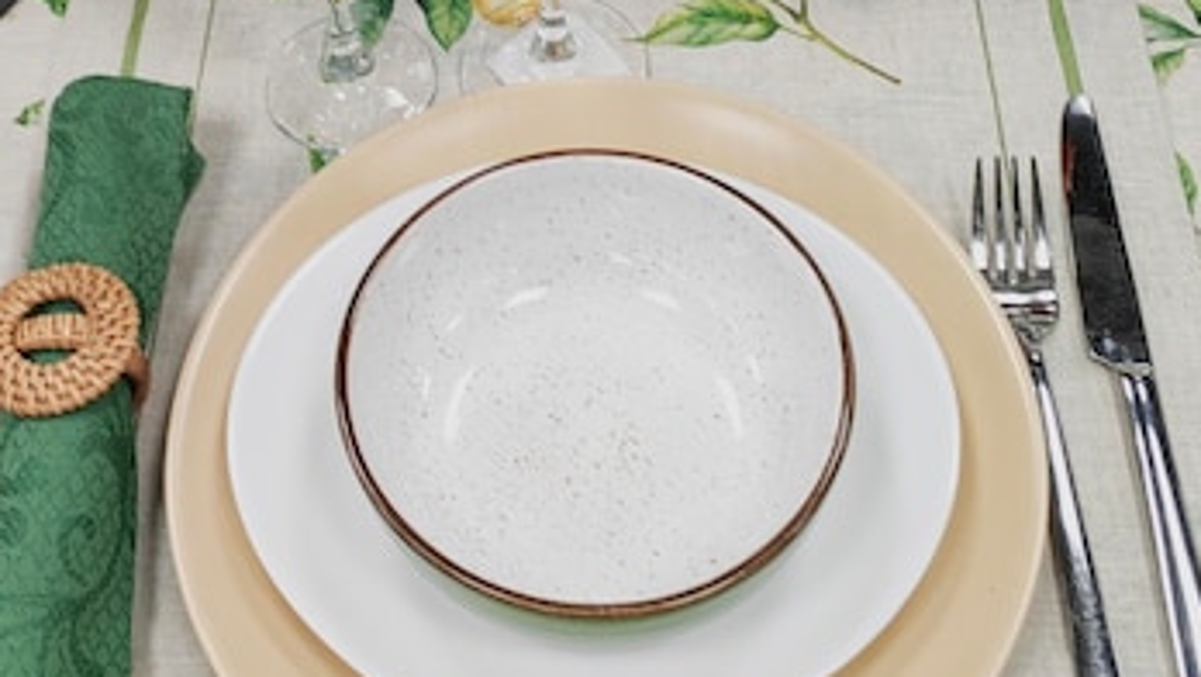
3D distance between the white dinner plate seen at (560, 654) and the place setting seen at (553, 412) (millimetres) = 98
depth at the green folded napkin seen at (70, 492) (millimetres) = 1179
